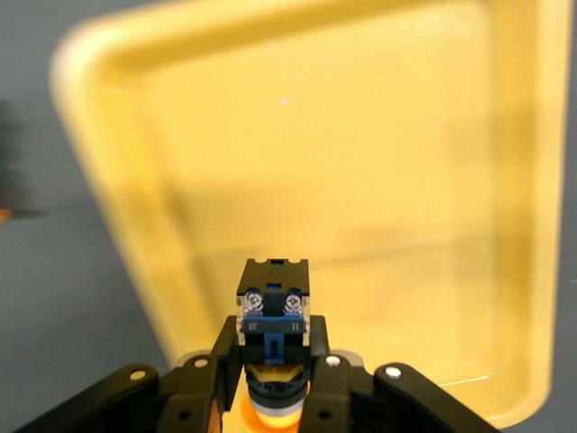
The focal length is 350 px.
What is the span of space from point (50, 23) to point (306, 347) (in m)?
0.228

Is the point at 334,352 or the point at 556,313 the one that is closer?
the point at 334,352

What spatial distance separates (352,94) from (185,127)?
0.106m

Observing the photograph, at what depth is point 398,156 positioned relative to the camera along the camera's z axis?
0.226 m

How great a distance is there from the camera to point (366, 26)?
0.201 metres

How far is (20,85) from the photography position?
21.2 cm

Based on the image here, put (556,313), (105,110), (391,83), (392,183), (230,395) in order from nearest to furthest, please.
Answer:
1. (230,395)
2. (105,110)
3. (391,83)
4. (392,183)
5. (556,313)

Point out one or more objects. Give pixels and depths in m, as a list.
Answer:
- tray floor (379, 180): 0.231 m

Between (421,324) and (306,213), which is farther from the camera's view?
(421,324)

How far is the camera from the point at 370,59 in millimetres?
206

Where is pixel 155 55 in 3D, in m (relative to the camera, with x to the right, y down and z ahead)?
(-0.076, -0.092, 0.195)

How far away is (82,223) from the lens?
24.3 centimetres

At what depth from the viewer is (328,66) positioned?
0.680ft

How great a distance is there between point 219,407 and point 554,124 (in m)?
0.225

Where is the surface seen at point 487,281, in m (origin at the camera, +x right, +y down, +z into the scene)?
(0.147, 0.048, 0.259)

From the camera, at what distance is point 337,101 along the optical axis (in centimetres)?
21.4

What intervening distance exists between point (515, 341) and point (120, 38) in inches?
13.14

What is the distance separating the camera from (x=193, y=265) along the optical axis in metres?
0.247
